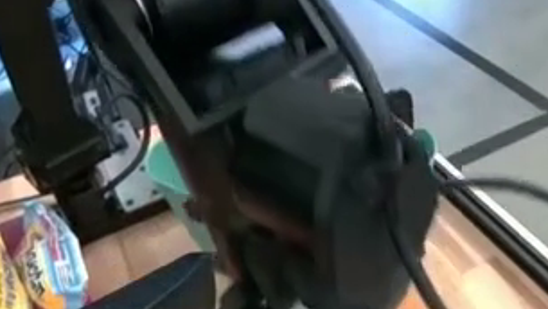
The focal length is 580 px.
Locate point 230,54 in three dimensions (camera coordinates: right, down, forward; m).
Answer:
(-0.016, -0.039, 0.240)

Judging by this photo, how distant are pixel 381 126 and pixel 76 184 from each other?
0.543 m

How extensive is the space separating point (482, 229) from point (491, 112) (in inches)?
66.10

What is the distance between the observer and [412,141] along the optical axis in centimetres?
22.1

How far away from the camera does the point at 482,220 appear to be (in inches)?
24.08

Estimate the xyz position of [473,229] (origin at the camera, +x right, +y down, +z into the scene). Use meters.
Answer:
(0.220, 0.082, 0.620)

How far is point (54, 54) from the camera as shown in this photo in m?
0.535

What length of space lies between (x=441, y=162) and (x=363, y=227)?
50.2 cm

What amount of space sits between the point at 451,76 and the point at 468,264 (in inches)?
76.36

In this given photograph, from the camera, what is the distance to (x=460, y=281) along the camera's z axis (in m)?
0.571

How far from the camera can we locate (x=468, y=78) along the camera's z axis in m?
2.360

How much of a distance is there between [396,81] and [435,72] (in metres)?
0.179

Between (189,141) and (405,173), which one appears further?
(189,141)

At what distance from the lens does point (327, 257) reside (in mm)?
211

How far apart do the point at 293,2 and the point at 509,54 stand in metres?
2.434

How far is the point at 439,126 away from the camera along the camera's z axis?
2.150 meters

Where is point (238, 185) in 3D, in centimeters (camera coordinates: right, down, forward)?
(-1.3, 1.3, 23.8)

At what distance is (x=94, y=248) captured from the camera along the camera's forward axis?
71.1cm

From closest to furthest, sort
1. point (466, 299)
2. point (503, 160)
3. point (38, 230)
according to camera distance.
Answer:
point (466, 299) < point (38, 230) < point (503, 160)

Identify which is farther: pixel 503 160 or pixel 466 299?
pixel 503 160

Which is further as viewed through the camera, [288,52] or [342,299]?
[288,52]

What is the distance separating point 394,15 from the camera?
9.463 feet

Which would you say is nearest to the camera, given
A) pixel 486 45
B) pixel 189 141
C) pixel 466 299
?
pixel 189 141
